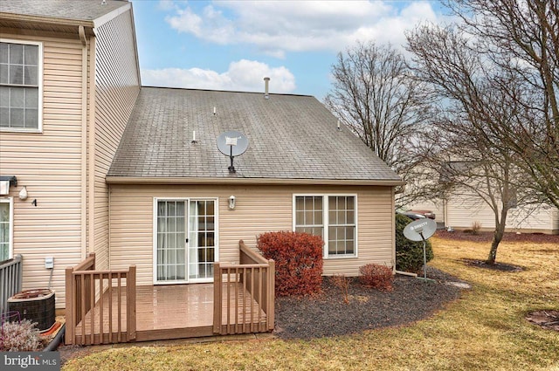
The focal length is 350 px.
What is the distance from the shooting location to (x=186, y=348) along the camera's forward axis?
479 centimetres

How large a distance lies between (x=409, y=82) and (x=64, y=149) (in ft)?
37.2

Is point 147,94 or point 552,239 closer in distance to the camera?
point 147,94

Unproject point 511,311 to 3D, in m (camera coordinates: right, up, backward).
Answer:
(4.44, -2.41, -6.64)

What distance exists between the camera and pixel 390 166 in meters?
13.5

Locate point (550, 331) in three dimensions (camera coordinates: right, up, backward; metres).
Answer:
(4.40, -2.37, -5.63)

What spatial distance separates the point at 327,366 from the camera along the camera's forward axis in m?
4.36

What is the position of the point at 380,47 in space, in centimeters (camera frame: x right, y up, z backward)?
(402, 550, -1382)

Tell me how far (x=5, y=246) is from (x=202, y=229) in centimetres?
350

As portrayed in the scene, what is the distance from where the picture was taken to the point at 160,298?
661 centimetres

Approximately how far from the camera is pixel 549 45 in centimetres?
538

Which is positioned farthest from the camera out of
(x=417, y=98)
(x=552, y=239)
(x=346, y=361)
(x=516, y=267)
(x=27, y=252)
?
(x=552, y=239)

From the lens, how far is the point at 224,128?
10148 mm

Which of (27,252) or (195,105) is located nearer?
(27,252)

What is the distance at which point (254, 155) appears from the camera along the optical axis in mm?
8922

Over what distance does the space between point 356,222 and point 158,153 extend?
5196 mm

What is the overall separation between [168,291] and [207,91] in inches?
325

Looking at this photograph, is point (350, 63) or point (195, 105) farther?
point (350, 63)

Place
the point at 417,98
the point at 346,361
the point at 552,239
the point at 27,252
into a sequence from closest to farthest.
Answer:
the point at 346,361, the point at 27,252, the point at 417,98, the point at 552,239

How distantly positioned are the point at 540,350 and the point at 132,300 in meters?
5.78

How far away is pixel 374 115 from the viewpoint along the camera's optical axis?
1383 centimetres

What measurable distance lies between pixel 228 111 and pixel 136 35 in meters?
3.60

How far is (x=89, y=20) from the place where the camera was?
5.74m
